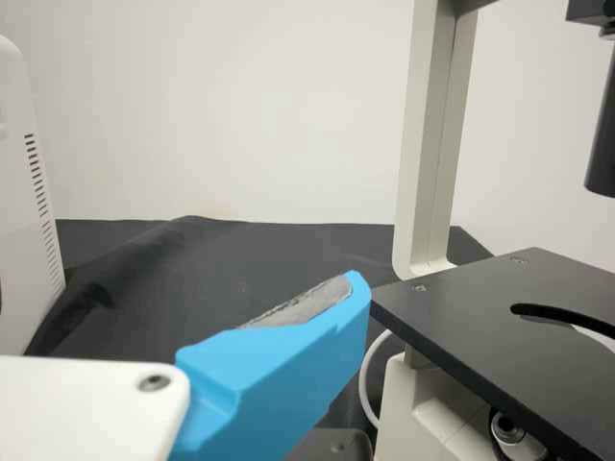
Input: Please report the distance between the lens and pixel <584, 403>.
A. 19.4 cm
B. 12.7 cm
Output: A
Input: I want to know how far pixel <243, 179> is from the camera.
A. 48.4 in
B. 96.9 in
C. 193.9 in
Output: A
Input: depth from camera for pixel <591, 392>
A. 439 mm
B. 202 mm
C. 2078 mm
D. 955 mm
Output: B
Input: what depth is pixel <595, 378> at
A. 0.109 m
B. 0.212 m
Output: B
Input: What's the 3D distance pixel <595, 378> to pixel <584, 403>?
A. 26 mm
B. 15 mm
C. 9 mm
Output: A
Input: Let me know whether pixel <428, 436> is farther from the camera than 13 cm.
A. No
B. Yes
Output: B
